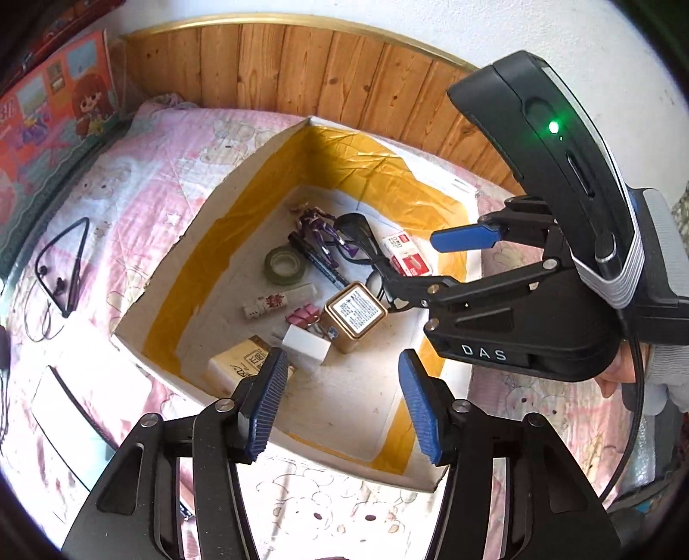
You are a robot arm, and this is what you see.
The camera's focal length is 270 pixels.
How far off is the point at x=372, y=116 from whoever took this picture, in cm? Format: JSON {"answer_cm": 46}
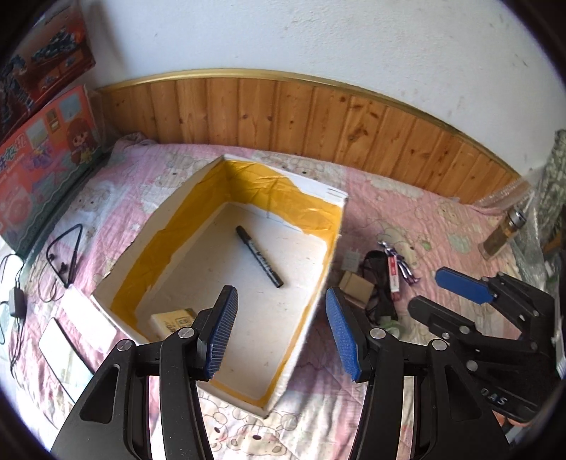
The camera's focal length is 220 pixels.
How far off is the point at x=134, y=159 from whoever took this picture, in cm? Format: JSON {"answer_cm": 52}
